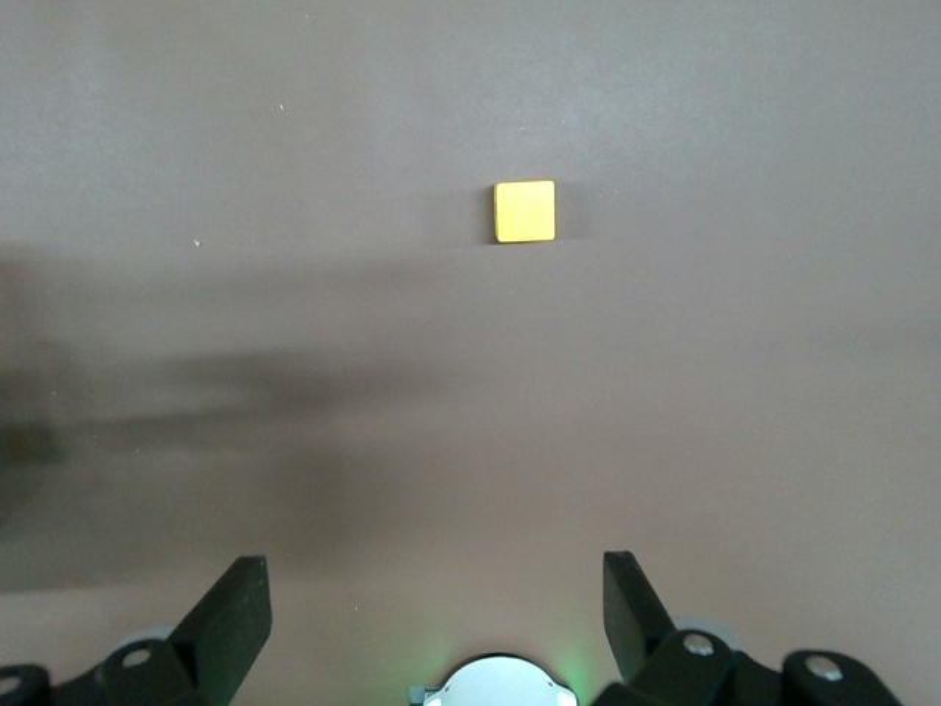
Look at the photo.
**Question:** Edge to edge, how wide is the block at 524,205?
**Answer:** About 5.1 centimeters.

**Question:** For this image, determine the depth of the block at 524,205.
**Answer:** About 48.9 centimeters.

